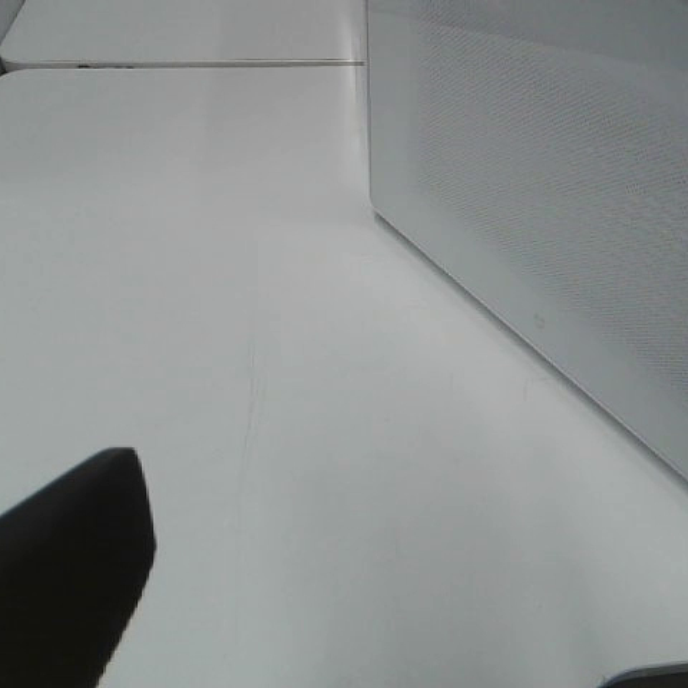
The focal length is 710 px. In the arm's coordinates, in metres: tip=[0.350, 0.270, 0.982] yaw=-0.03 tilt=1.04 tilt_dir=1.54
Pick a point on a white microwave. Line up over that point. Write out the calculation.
White microwave: pixel (657, 179)
Where the gripper would land: below the image
Gap right in the image ~ 0.100 m
Gap up in the image ~ 0.193 m
Image right, in the arm's axes = (cos(yaw), sin(yaw)) = (cos(-0.03), sin(-0.03)) = (1.000, -0.030)
Image up, in the arm's axes = (-sin(yaw), cos(yaw)) = (0.030, 1.000)
Move = gap right * image right + gap up * image up = 0.100 * (1.000, -0.030) + 0.193 * (0.030, 1.000) = (0.106, 0.190) m
Target = tip + move = (0.350, 0.270) + (0.106, 0.190) = (0.456, 0.460) m
Length of the move = sqrt(0.106**2 + 0.190**2) = 0.218 m
Lined up before moving (within 0.02 m)? 0.218 >= 0.02, so no
